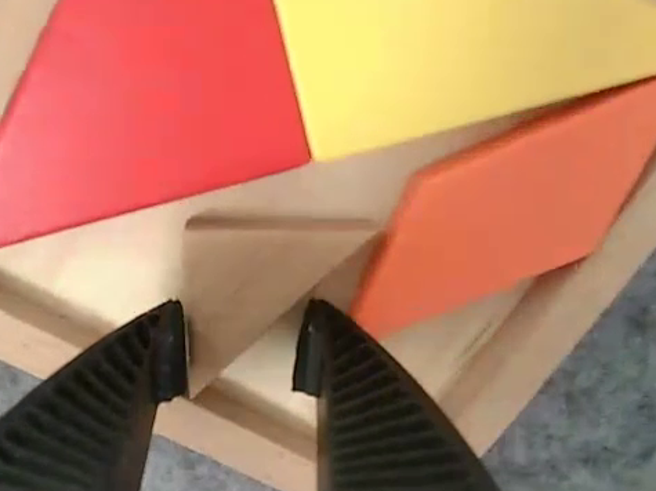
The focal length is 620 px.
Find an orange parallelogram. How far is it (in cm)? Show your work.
Location: (521, 204)
Edge pixels: (486, 141), (539, 274)
Size in the image = √((539 − 486)² + (274 − 141)²) = 143 px
Physical size ≈ 2.6 cm
Distance = focal length × physical size ÷ size in the image = 620 × 2.6 ÷ 143 = 11.3 cm
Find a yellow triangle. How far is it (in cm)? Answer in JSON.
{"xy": [431, 4], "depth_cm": 10.1}
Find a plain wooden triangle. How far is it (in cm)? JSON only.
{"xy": [250, 268], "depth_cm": 11.3}
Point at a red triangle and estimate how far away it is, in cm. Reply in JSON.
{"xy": [147, 72], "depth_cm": 10.4}
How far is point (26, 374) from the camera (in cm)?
12.9
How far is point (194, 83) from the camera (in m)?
0.104
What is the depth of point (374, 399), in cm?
9.6
